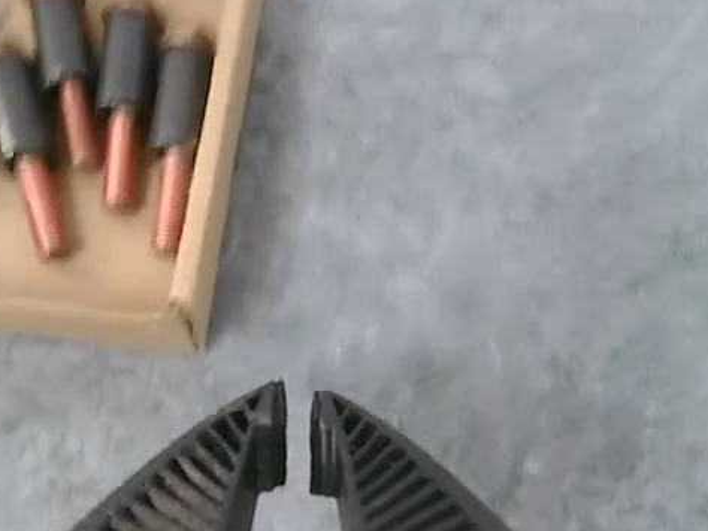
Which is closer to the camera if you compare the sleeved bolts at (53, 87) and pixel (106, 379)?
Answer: Pixel (106, 379)
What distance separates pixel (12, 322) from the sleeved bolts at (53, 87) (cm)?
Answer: 8.6cm
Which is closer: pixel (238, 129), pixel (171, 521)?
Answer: Pixel (171, 521)
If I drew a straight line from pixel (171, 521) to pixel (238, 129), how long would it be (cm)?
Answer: 15.0cm
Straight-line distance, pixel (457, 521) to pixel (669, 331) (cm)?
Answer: 14.2cm
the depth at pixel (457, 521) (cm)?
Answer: 9.4cm
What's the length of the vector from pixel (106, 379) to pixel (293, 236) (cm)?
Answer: 7.2cm
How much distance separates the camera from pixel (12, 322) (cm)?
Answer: 19.3cm
